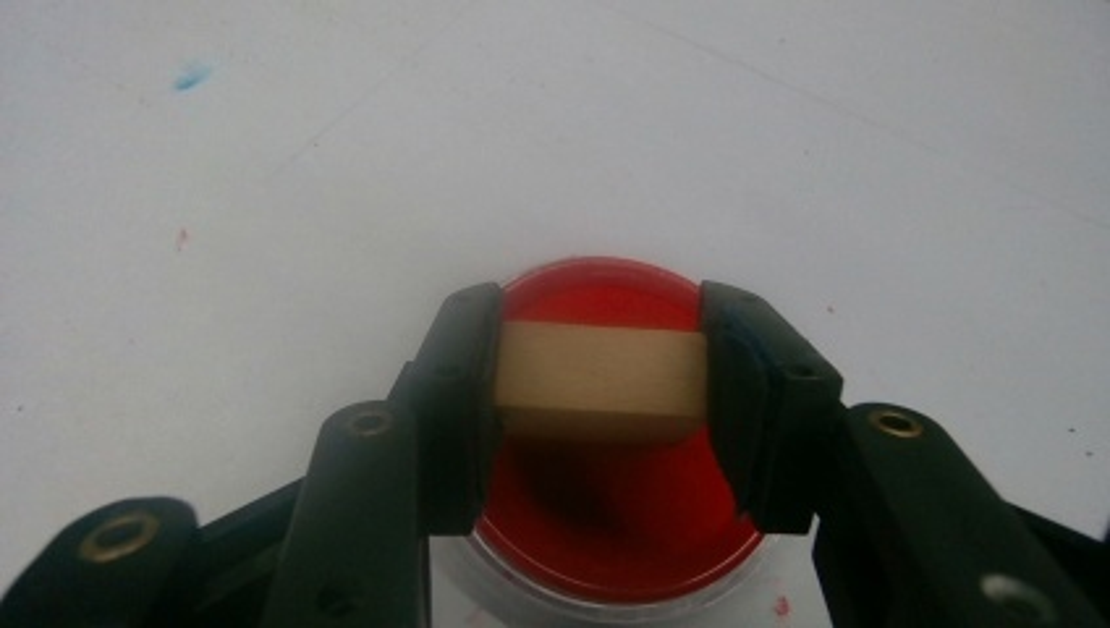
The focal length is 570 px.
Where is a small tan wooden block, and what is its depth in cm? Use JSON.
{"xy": [598, 385], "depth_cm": 8.5}
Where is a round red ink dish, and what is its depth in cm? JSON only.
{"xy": [611, 532], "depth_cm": 10.8}
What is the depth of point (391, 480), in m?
0.060
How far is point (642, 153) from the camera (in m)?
0.180
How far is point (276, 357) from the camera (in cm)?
13.3
